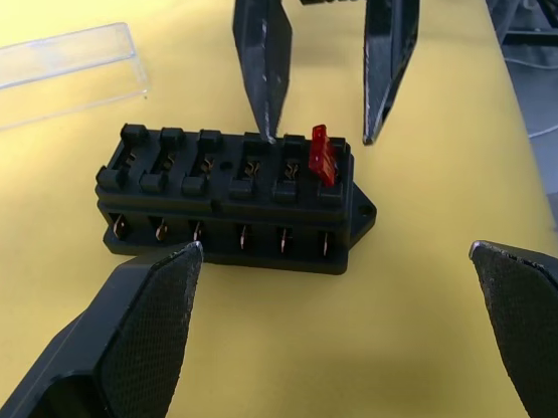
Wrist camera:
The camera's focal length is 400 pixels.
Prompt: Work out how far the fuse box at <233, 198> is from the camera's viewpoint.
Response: In this image, the depth of the fuse box at <233, 198> is roughly 137mm.

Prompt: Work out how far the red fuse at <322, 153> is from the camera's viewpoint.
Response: In this image, the depth of the red fuse at <322, 153> is roughly 137mm.

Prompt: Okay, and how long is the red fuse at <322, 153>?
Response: The length of the red fuse at <322, 153> is about 20mm.

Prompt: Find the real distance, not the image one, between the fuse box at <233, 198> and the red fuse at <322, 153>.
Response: Measured in 3D, the distance from the fuse box at <233, 198> to the red fuse at <322, 153> is 34mm.

